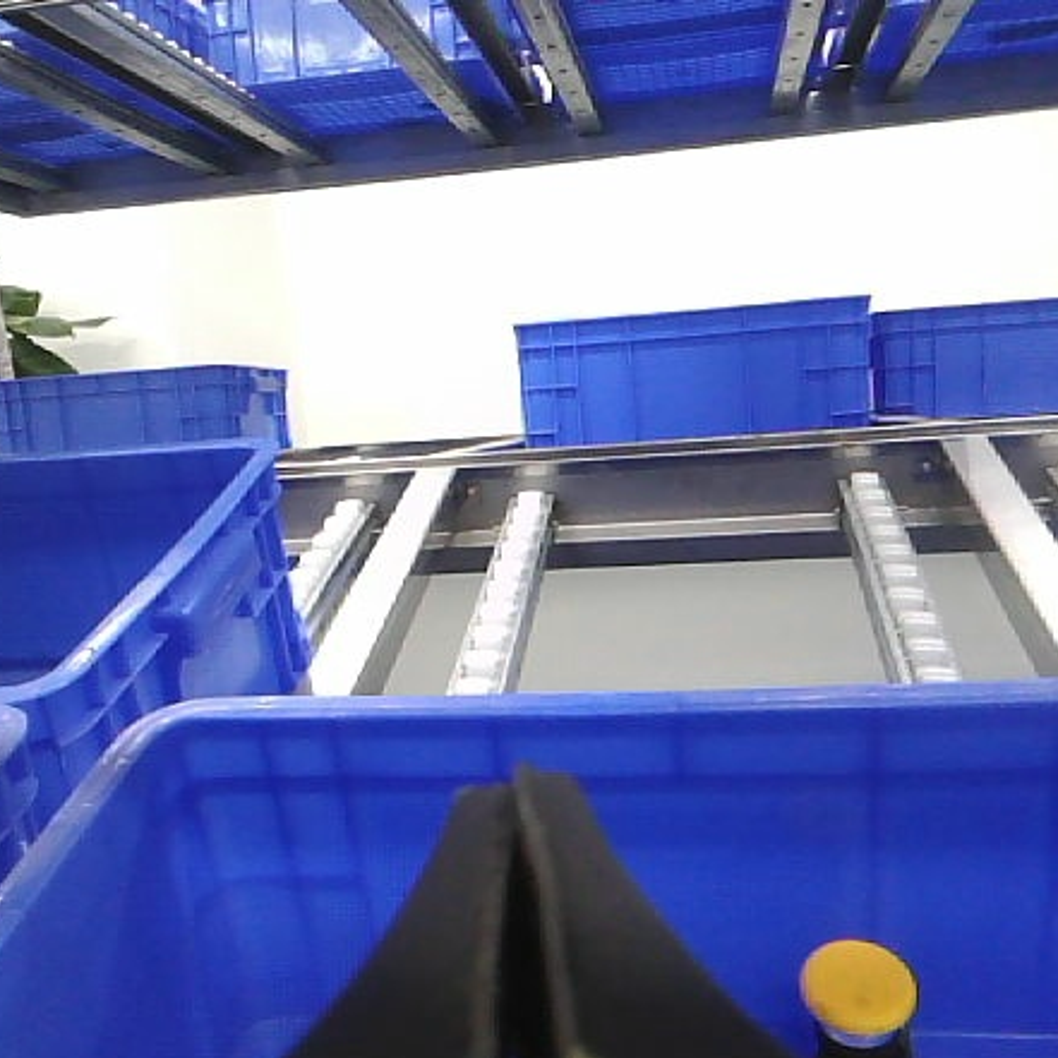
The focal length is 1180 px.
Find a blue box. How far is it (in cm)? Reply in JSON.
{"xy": [771, 365], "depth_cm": 144.8}
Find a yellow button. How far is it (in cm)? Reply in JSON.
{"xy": [855, 982], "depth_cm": 41.5}
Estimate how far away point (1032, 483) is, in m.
1.046
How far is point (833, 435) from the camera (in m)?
1.106
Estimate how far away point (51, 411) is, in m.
1.825
